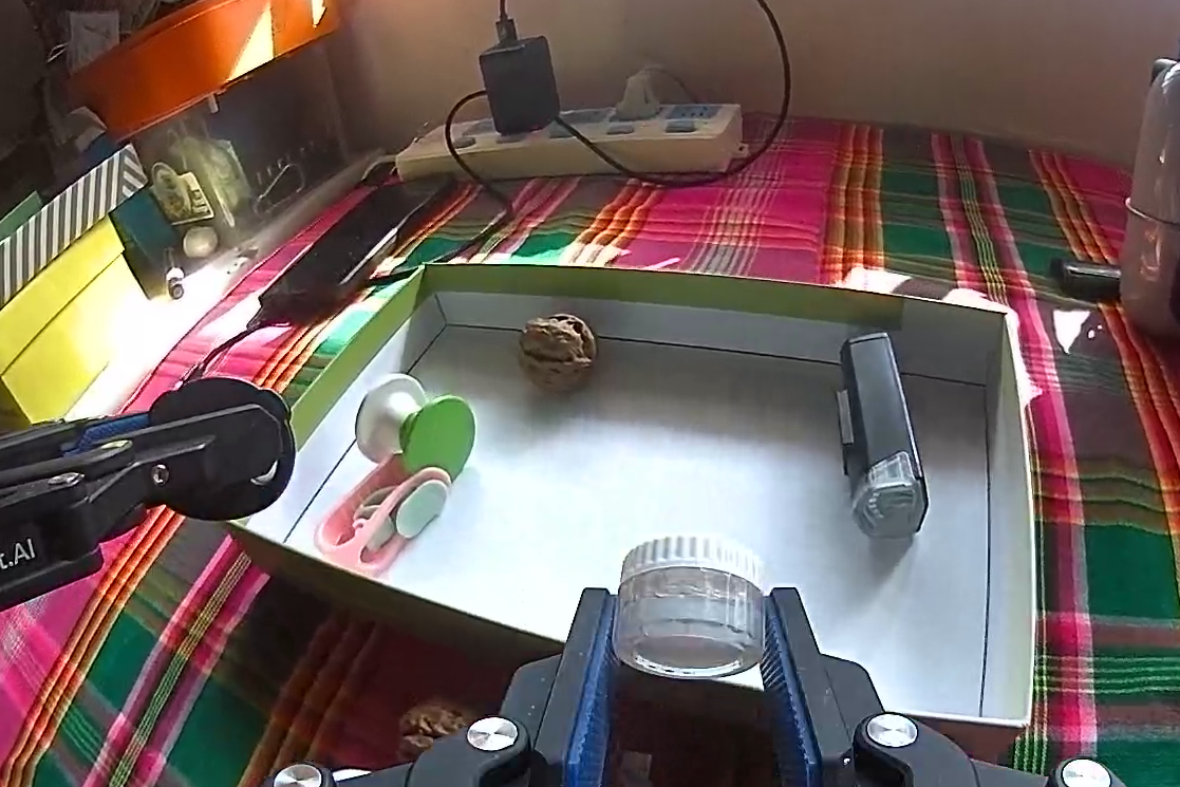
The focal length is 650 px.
Input: Judging by the image, which way, down or up, should the power strip go to reach the tray seen at (707, 416)?
Output: down
Input: Is the walnut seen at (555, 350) slimmer than 1.9 centimetres?
Output: no
Input: Answer up or down. In the frame, which way is the power strip from the walnut?
Output: up
Input: With the camera as the reference point, is the tray seen at (707, 416) closer or farther than the power strip?
Output: closer
Input: If the walnut stays put, does the power strip need a nudge closer to the camera or farther from the camera to meet it?
Output: closer
